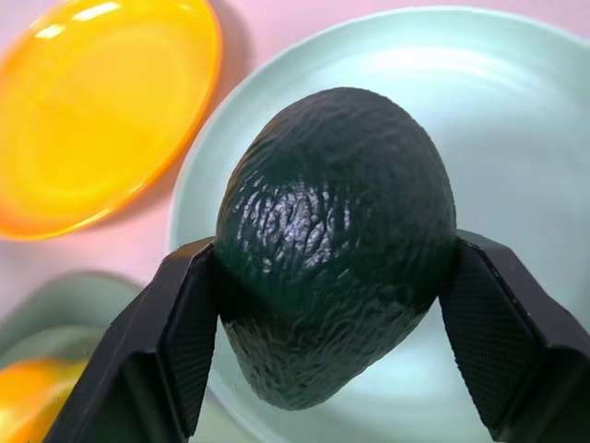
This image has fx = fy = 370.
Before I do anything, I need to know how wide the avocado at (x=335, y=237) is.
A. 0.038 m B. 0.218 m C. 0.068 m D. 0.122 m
C

